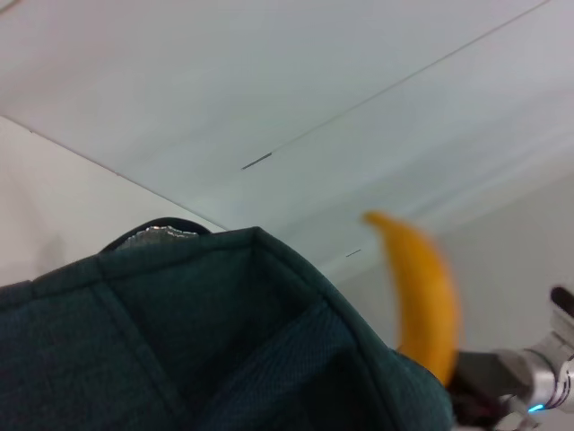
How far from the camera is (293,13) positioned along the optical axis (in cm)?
46.9

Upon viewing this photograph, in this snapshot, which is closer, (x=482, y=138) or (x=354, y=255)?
(x=482, y=138)

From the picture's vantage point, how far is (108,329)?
0.795 ft

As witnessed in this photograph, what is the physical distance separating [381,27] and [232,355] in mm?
395

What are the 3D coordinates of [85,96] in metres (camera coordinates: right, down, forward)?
(-0.169, -0.105, 0.475)

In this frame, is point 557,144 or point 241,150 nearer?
point 241,150

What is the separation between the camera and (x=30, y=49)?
0.408 meters

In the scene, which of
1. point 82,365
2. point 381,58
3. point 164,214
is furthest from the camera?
point 164,214

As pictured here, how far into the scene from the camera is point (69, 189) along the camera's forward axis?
51.1 centimetres

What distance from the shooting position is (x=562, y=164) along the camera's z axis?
118.5 cm

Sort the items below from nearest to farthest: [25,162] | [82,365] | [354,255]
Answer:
[82,365] → [25,162] → [354,255]

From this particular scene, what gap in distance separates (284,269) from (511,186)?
3.568 ft

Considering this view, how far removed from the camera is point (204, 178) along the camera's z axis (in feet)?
2.261

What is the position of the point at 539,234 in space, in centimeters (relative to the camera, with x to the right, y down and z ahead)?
(61.3, 4.1, 130.9)

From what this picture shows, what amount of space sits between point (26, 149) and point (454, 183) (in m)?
0.794

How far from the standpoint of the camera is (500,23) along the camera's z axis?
59.0 centimetres

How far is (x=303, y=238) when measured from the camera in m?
1.043

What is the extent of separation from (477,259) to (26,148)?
112.7 centimetres

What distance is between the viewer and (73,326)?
0.243m

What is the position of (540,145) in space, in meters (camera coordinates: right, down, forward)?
(0.478, -0.132, 1.017)

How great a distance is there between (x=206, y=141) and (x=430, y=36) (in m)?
0.261

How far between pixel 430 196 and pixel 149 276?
0.889 m

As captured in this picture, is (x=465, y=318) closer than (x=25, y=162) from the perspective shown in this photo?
No
